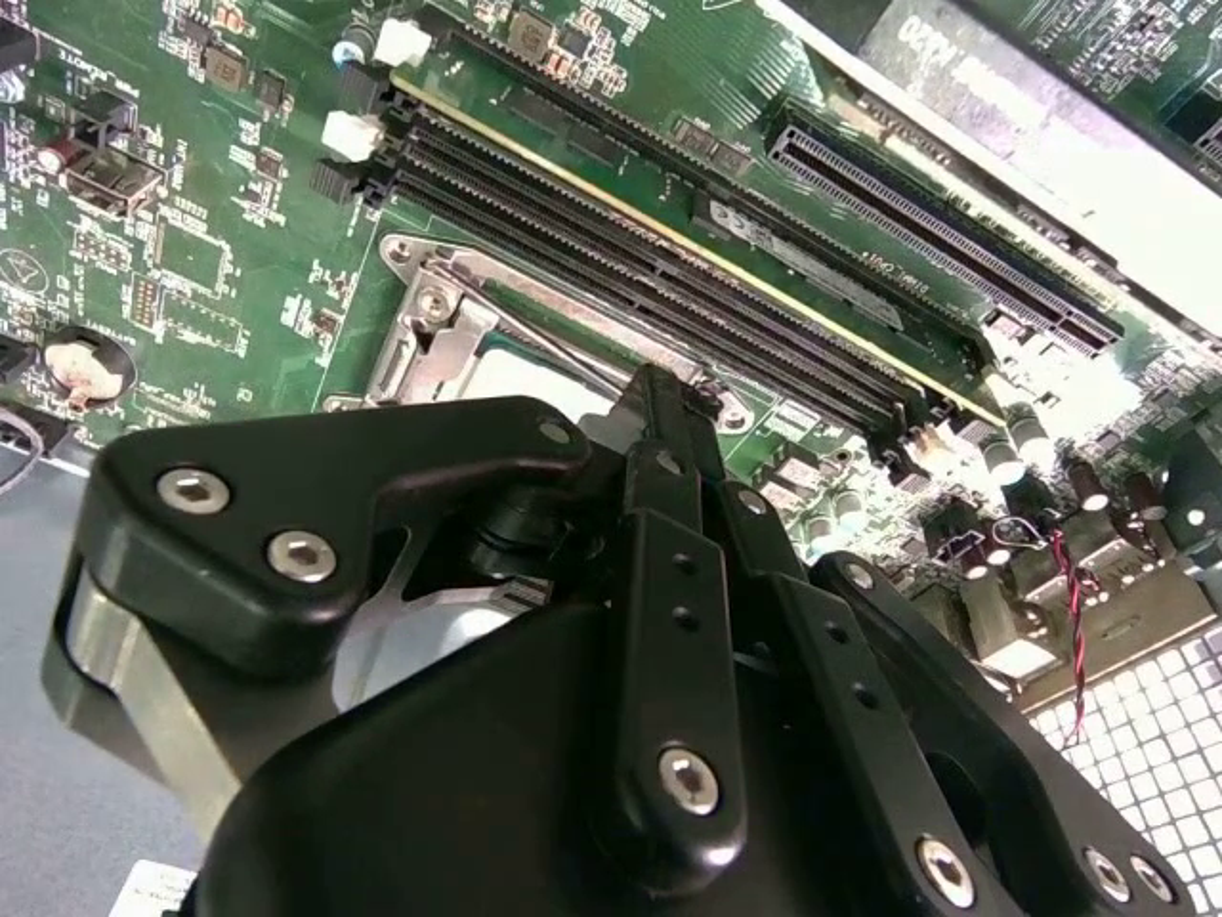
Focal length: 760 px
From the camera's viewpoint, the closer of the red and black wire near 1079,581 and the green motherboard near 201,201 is the green motherboard.
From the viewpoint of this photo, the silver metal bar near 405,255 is 0.18 m away.
